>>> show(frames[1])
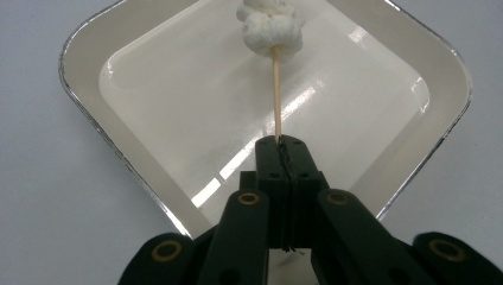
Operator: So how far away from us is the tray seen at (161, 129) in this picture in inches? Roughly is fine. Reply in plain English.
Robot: I'd estimate 5 inches.
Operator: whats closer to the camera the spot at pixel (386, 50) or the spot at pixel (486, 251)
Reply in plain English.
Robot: Going with the spot at pixel (486, 251).
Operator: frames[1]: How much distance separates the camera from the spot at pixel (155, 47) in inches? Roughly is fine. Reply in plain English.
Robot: It's about 5 inches away.
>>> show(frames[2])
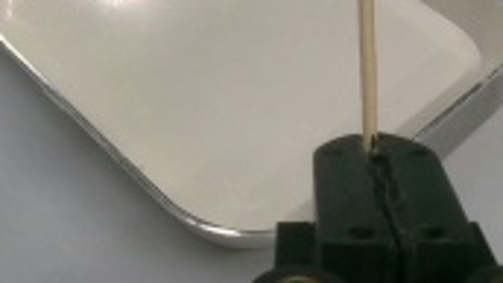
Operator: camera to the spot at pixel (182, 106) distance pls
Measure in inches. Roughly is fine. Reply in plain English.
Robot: It's 8 inches away.
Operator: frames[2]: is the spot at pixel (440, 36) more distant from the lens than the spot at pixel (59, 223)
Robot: yes
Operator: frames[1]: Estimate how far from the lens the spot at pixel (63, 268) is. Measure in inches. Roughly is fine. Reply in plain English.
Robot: The depth is 4 inches.
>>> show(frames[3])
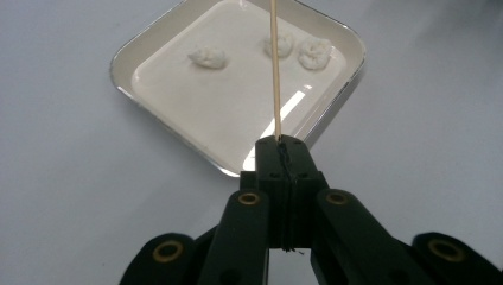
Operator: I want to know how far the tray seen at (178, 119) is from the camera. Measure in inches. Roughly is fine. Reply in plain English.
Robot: It's 7 inches away.
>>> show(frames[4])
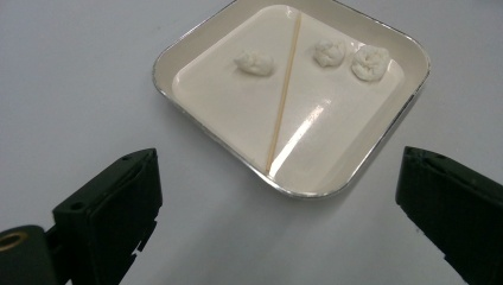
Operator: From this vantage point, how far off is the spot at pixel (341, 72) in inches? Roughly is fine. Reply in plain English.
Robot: Roughly 7 inches.
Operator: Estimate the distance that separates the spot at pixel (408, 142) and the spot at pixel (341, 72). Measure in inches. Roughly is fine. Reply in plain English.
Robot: Close to 3 inches.
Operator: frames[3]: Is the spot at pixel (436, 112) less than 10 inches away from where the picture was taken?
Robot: yes
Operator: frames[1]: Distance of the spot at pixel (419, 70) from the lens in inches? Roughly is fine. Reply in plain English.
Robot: About 5 inches from the camera.
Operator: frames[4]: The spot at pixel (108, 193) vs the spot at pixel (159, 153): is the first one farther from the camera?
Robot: no
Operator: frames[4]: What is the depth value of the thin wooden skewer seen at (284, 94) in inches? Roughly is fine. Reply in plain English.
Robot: Approximately 7 inches.
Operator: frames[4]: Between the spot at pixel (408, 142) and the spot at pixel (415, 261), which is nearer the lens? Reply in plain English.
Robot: It looks like the spot at pixel (415, 261) is nearer.
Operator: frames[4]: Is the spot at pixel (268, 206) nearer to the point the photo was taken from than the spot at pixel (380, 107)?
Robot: yes
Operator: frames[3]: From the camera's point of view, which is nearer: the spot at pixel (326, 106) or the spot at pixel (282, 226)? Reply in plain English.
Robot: The spot at pixel (282, 226) is closer.
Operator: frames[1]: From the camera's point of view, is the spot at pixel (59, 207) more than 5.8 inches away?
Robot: no
